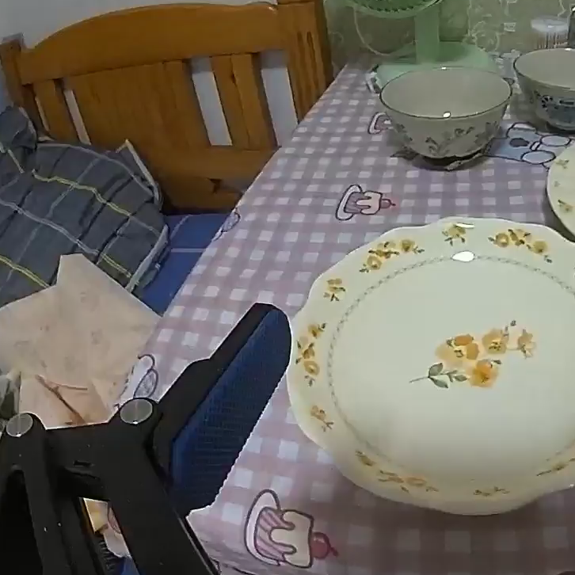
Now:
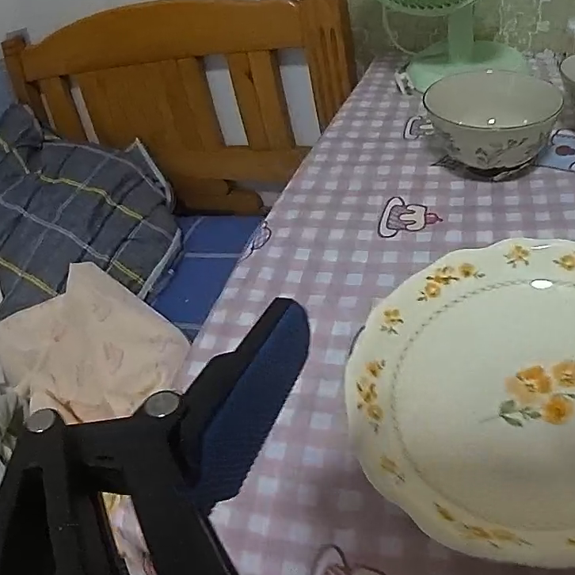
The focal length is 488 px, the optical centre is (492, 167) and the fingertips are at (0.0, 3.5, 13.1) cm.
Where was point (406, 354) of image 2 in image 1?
[346, 318]
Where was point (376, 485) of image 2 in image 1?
[309, 434]
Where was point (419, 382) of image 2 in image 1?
[356, 344]
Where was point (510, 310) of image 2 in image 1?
[445, 282]
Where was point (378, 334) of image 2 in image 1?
[320, 300]
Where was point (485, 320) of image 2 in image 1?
[422, 291]
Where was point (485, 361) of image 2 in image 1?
[419, 328]
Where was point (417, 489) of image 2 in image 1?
[343, 437]
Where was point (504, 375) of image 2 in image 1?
[436, 342]
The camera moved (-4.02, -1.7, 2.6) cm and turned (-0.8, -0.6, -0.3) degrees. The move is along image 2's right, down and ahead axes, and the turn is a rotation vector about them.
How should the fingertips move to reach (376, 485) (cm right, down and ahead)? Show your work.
Match in image 1: (309, 434)
Lens distortion: too large to triangulate
Estimated depth ≈ 18.4 cm
Right of the camera ≈ -5.3 cm
Down from the camera ≈ 14.5 cm
Offset = (right, down, depth) - fingertips = (-5.3, 14.5, 18.4) - (0.0, 3.5, 13.1) = (-5.3, 11.0, 5.3) cm
Between the fingers? no
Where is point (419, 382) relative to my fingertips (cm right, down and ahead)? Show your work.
Match in image 1: (356, 344)
Lens distortion: too large to triangulate
Estimated depth ≈ 25.5 cm
Right of the camera ≈ -4.2 cm
Down from the camera ≈ 12.1 cm
Offset = (right, down, depth) - fingertips = (-4.2, 12.1, 25.5) - (0.0, 3.5, 13.1) = (-4.2, 8.6, 12.4) cm
Between the fingers? no
